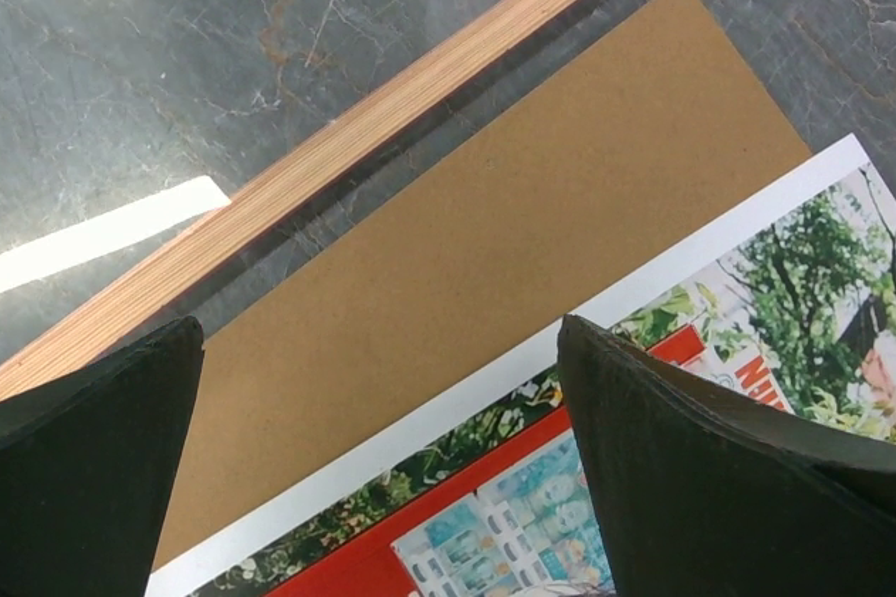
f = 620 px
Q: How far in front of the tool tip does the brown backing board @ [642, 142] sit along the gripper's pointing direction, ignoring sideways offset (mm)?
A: 111
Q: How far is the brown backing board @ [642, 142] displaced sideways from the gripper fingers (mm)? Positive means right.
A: 106
